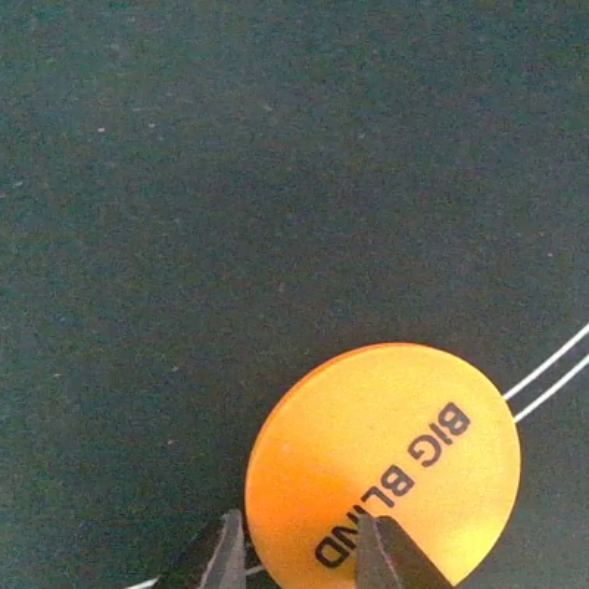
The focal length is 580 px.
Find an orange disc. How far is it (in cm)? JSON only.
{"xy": [398, 432], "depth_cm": 9.3}
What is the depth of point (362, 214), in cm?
8.9
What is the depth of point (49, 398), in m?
0.08
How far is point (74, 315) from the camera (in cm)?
8.2
